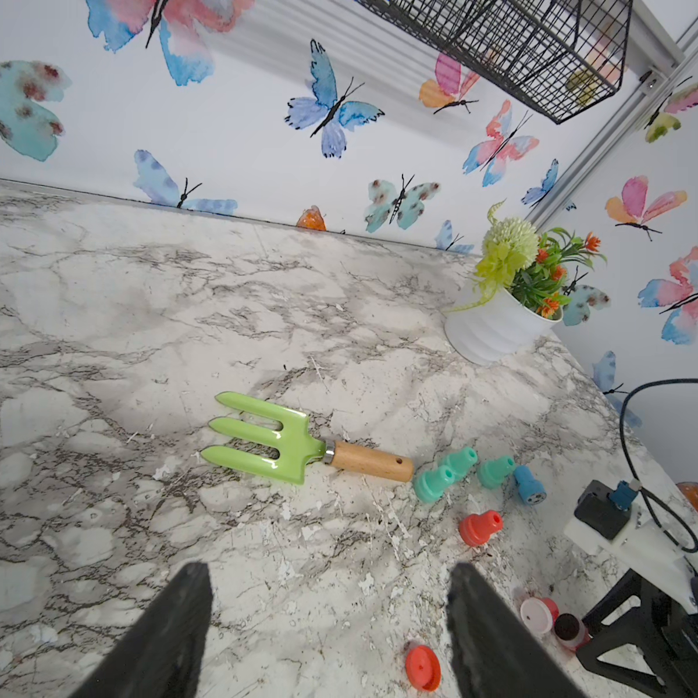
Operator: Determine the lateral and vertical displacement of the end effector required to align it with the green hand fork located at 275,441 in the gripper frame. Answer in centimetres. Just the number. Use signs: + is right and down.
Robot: [-4.3, 13.1]
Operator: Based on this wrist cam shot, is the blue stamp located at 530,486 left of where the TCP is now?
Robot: no
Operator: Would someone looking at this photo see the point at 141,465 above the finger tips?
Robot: yes
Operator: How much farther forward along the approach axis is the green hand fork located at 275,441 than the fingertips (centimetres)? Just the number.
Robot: 21.4
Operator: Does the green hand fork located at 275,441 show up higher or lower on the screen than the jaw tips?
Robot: higher
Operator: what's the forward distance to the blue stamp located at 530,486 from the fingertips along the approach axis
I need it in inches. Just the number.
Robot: 10.8
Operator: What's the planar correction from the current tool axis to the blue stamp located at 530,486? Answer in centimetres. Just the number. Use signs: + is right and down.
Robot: [23.5, 23.8]
